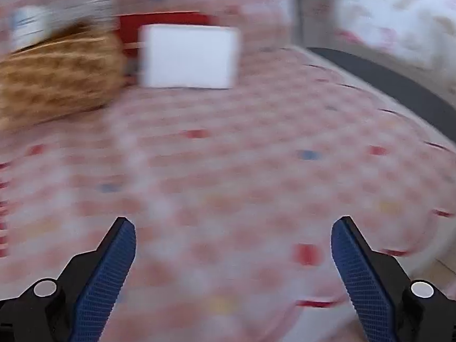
the woven basket at 69,74 to the white foam block at 176,55 dist ... 12 cm
farther item, the woven basket at 69,74 vs the white foam block at 176,55 ... The white foam block
longest extent of the white foam block at 176,55 ... 11 cm
